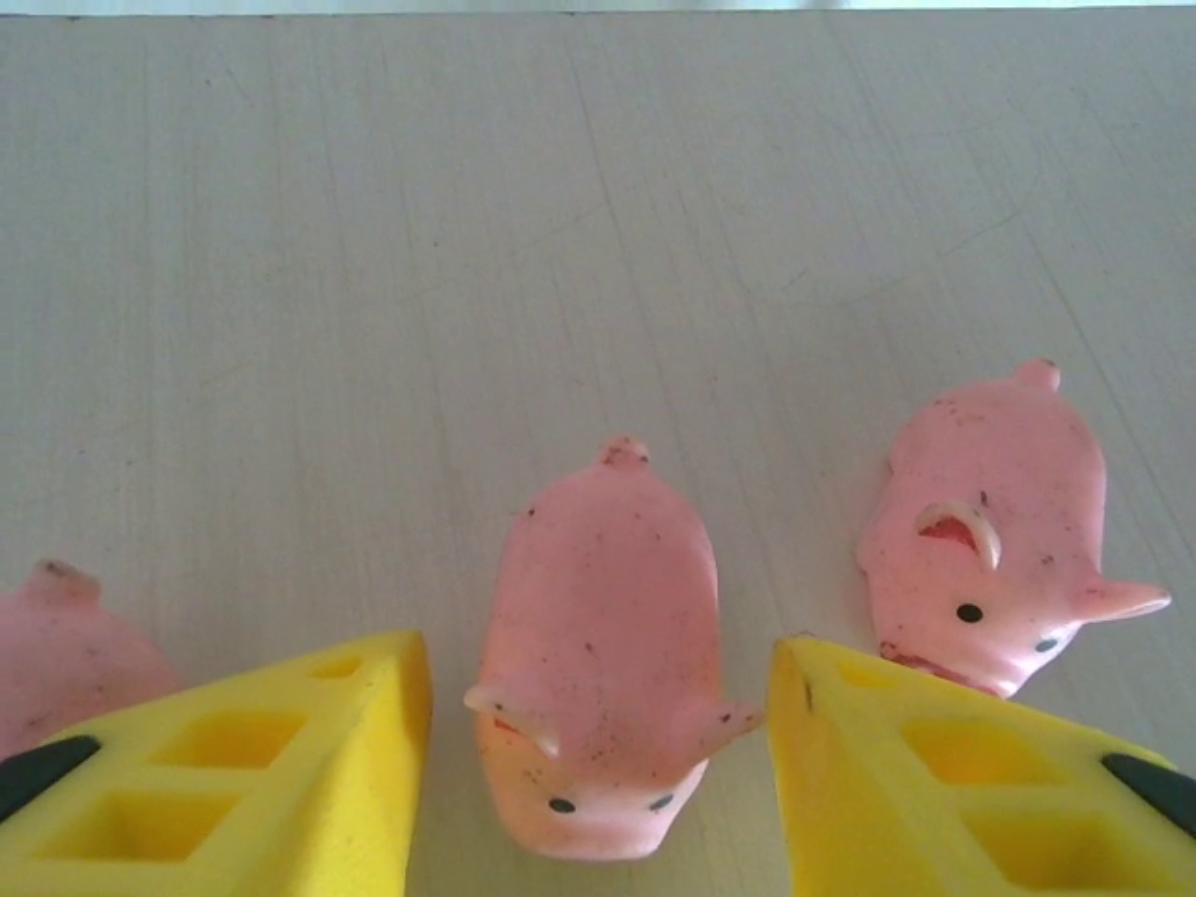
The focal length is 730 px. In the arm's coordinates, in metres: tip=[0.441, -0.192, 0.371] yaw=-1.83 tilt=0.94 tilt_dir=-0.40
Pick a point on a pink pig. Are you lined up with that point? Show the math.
Pink pig: at (604, 718)
Spot straight below the gripper: (602, 673)
Error right in the picture ≈ -0.003 m
Error up in the picture ≈ -0.006 m
Picture right, in the arm's axes = (cos(yaw), sin(yaw)) = (cos(-1.83), sin(-1.83)) = (-0.256, -0.967)
Picture up, in the arm's axes = (-sin(yaw), cos(yaw)) = (0.967, -0.256)
Move = error right · picture right + error up · picture up = -0.003 · (-0.256, -0.967) + (-0.006) · (0.967, -0.256) = (-0.005, 0.004) m
Target = tip + move = (0.441, -0.192) + (-0.005, 0.004) = (0.436, -0.188) m
Length of the move = √((-0.005)² + 0.004²) = 0.006 m
Lined up (within 0.02 m)? 0.006 < 0.02, so yes
